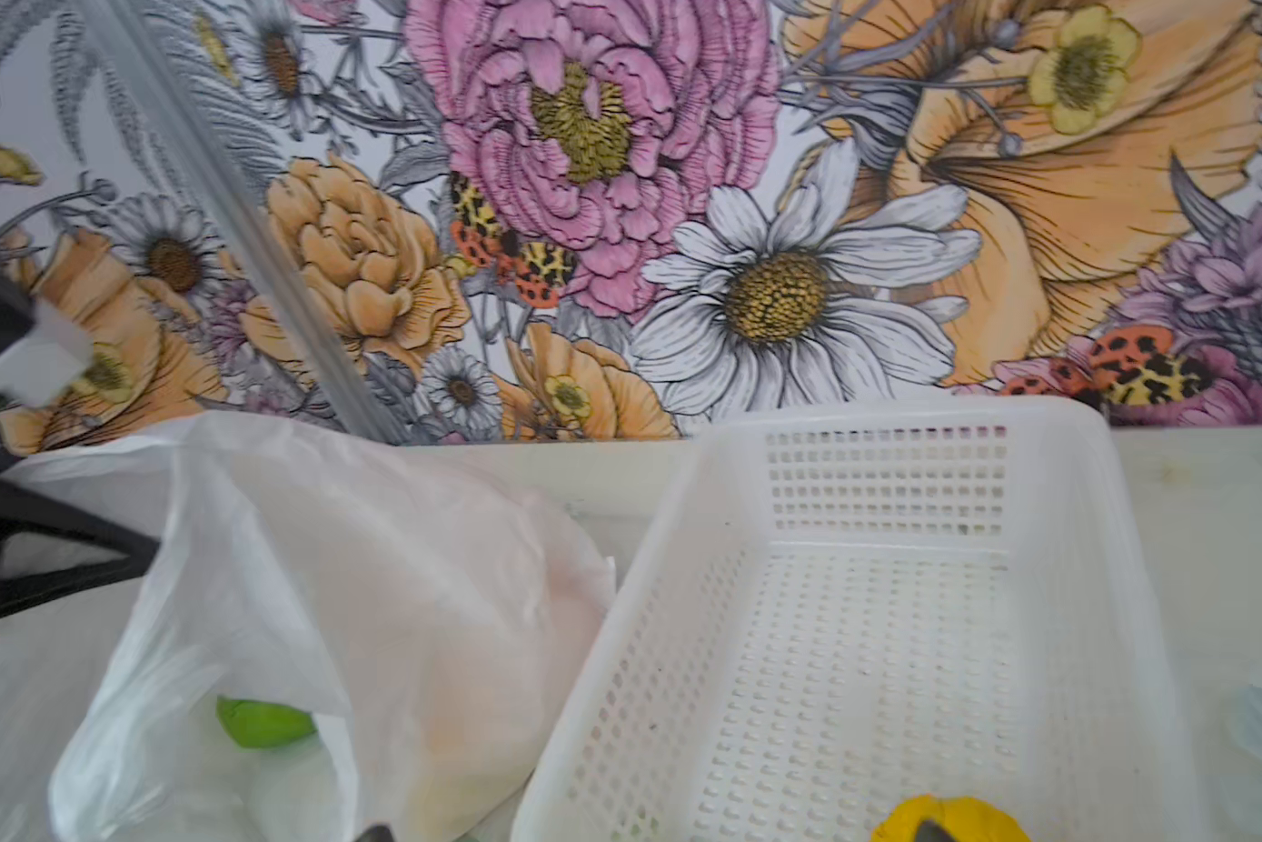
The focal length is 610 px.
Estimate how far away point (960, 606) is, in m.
0.41
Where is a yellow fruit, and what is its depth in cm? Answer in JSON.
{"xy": [973, 823], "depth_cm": 26.9}
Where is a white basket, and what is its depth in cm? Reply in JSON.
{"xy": [882, 626], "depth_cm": 42.5}
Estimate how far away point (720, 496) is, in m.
0.48
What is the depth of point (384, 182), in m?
0.66
